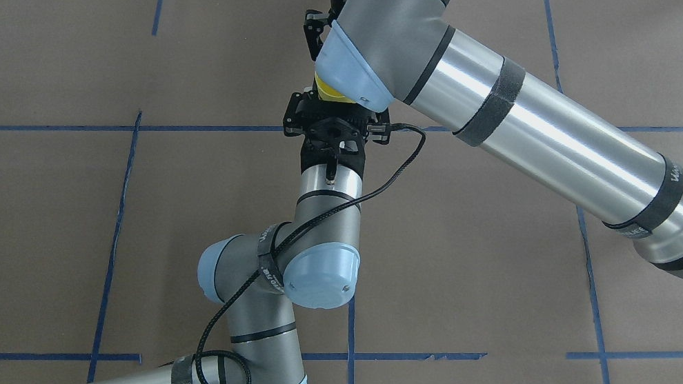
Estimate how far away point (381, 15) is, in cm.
37.8
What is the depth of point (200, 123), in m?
0.90
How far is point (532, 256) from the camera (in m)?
0.82
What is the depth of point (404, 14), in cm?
37.8
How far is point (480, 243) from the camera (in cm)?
82.2
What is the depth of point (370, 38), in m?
0.38
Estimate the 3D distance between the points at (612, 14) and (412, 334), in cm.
76.9
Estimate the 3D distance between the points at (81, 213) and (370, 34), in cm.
68.9
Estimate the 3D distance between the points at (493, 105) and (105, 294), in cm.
70.2
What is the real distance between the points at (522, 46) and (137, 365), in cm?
90.0
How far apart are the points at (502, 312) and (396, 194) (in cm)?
26.4
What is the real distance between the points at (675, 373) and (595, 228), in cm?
24.9
